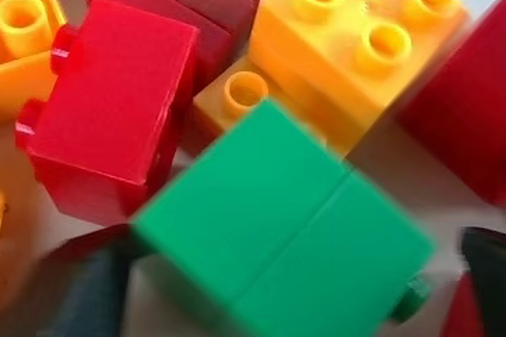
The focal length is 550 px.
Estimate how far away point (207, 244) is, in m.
0.09
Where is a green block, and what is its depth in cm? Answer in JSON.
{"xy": [227, 216], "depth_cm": 8.7}
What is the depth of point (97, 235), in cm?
8.5
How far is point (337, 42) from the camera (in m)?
0.10
